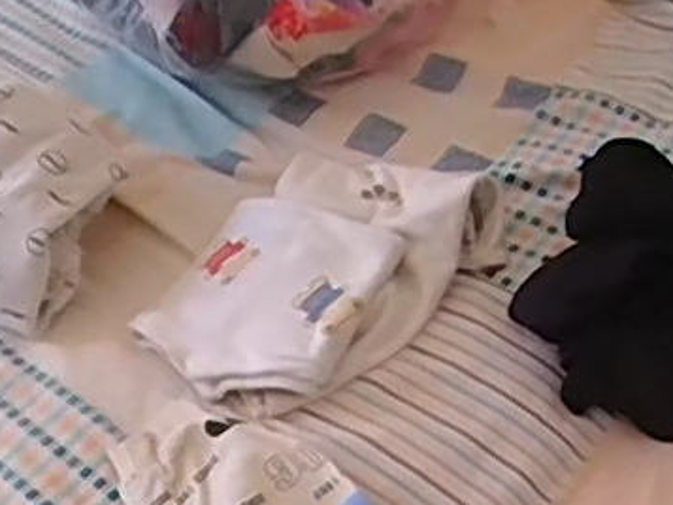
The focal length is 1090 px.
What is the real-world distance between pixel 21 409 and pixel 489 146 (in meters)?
0.38

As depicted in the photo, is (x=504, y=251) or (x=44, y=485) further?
(x=504, y=251)

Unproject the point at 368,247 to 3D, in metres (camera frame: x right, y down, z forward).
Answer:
(0.020, -0.003, 0.686)

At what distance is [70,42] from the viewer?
97.1 cm

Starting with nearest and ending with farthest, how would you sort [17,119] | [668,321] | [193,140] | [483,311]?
[668,321]
[483,311]
[17,119]
[193,140]

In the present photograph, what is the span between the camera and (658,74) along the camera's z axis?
2.682 ft

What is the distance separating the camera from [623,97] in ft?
2.65

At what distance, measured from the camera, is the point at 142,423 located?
654 mm

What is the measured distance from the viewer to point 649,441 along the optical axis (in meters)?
0.62

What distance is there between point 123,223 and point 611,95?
14.74 inches

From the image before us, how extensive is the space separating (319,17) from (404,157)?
4.83 inches

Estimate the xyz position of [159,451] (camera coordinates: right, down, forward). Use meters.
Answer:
(-0.100, 0.112, 0.620)

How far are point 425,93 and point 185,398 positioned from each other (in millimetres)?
321

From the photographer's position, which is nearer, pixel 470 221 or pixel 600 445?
pixel 600 445

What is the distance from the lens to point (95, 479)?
0.63m

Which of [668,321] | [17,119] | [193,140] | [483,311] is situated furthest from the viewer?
[193,140]

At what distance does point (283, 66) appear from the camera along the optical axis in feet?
2.65

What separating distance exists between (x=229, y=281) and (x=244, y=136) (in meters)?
0.18

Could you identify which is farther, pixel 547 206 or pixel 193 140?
pixel 193 140

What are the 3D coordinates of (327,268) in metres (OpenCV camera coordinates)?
(-0.006, 0.010, 0.682)

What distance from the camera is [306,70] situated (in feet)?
2.69

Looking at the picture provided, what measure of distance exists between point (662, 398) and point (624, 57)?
330 mm

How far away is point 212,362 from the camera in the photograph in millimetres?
654
